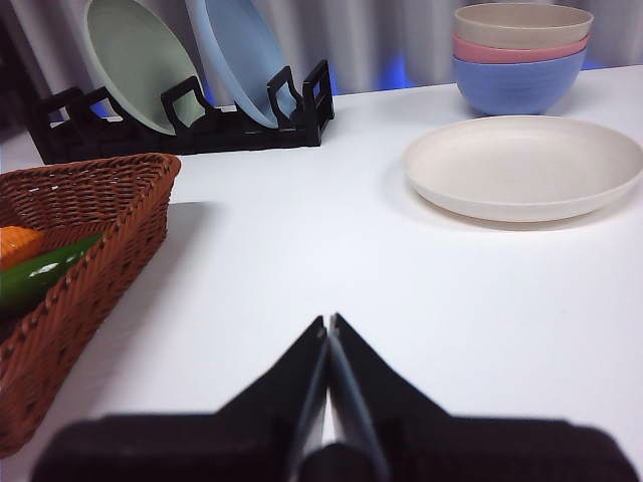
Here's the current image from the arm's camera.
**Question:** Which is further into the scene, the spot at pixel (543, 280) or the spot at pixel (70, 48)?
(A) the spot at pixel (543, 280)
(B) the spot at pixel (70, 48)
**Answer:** B

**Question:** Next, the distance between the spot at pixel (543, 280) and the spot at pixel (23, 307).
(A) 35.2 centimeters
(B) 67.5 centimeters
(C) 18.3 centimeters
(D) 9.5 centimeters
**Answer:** A

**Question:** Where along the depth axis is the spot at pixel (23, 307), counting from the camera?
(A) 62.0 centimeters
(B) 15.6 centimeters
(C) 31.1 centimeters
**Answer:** C

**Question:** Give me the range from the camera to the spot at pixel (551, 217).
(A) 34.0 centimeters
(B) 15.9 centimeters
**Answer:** A

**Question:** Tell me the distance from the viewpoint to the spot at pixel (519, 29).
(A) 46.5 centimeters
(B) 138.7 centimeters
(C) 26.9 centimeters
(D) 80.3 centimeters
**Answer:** A

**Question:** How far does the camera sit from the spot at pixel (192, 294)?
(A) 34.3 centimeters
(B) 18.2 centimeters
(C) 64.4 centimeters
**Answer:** A

